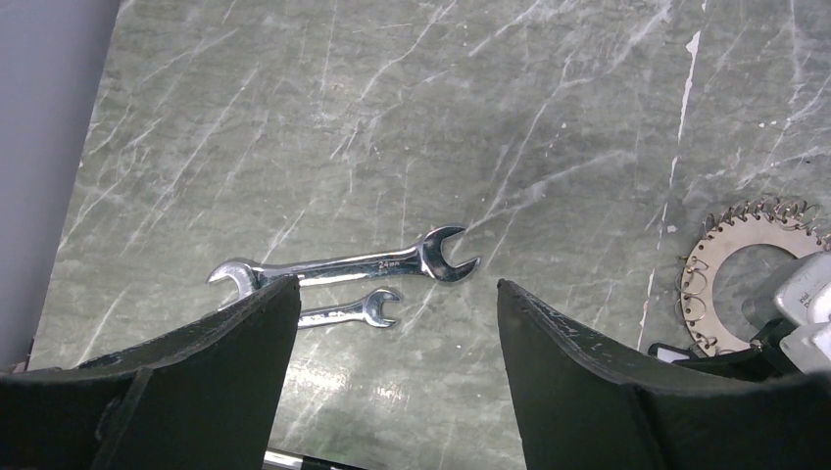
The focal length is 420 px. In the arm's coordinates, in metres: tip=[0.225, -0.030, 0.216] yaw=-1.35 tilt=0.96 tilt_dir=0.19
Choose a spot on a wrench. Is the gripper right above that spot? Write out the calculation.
Wrench: at (416, 259)
Where the gripper would land: (399, 275)
Offset right in the picture ≈ 0.014 m
Offset up in the picture ≈ 0.013 m
Picture right, in the arm's axes = (cos(yaw), sin(yaw)) = (cos(-1.35), sin(-1.35)) = (0.219, -0.976)
Picture up, in the arm's axes = (-sin(yaw), cos(yaw)) = (0.976, 0.219)
Move = offset right × picture right + offset up × picture up = 0.014 × (0.219, -0.976) + 0.013 × (0.976, 0.219) = (0.016, -0.011) m
Target = tip + move = (0.225, -0.030) + (0.016, -0.011) = (0.241, -0.041) m
Distance to move = √(0.016² + (-0.011)²) = 0.019 m
Lined up (within 0.02 m)? 0.019 < 0.02, so yes
